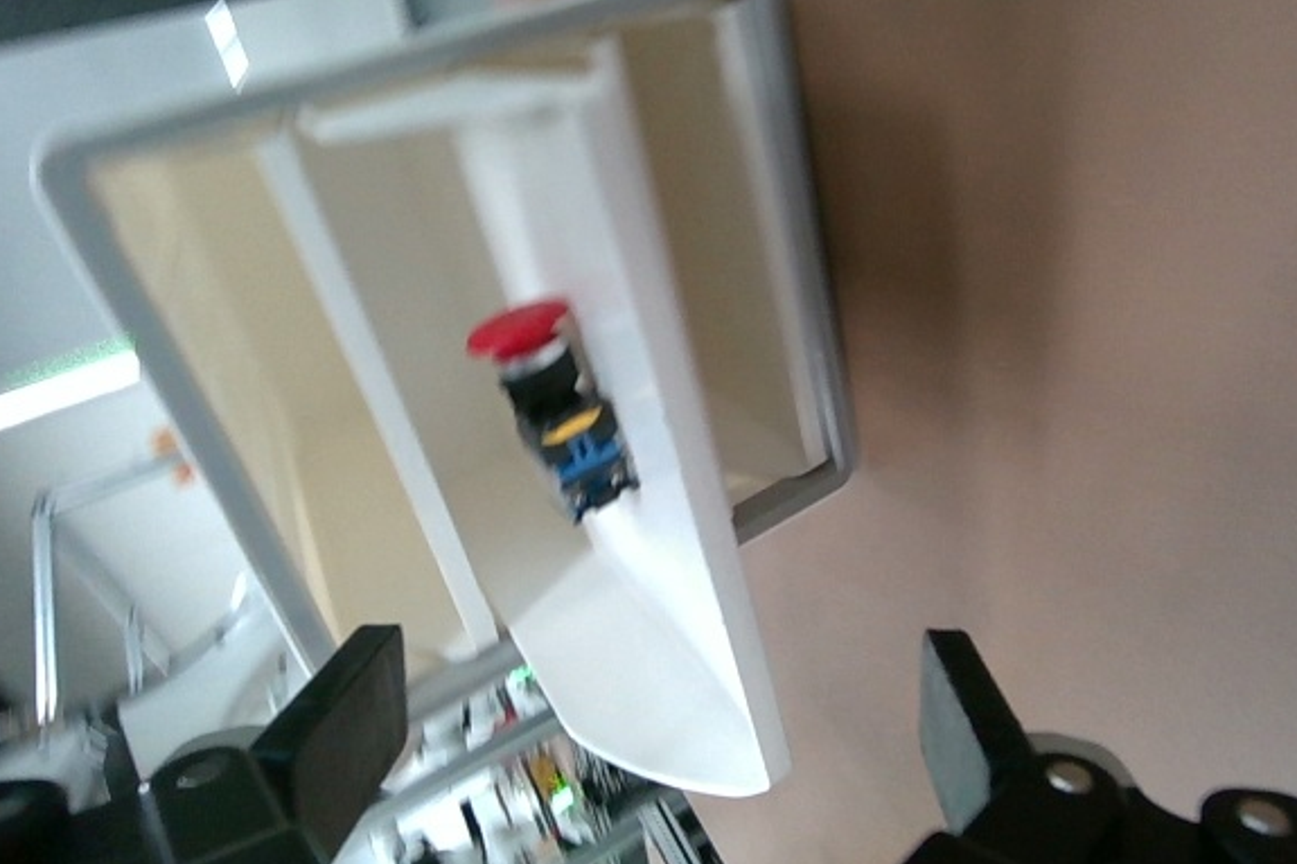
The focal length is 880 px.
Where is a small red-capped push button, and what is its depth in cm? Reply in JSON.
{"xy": [522, 330], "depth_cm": 31.1}
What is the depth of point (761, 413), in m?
0.53
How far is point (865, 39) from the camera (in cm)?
35.8
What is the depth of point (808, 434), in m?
0.48
